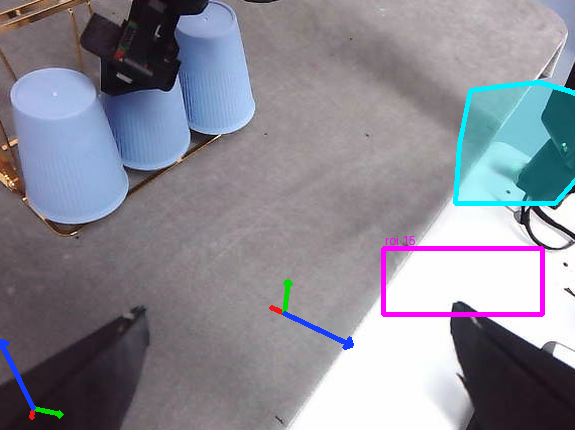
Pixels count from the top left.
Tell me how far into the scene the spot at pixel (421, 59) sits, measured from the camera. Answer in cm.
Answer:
~68.3 cm
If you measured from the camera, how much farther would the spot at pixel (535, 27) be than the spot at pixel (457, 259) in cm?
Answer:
~29.1 cm
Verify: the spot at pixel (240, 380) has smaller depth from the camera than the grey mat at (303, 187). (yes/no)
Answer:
yes
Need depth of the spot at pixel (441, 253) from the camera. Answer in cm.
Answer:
~50.1 cm
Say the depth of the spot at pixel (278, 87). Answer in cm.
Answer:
~60.0 cm
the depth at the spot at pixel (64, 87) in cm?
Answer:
~34.0 cm
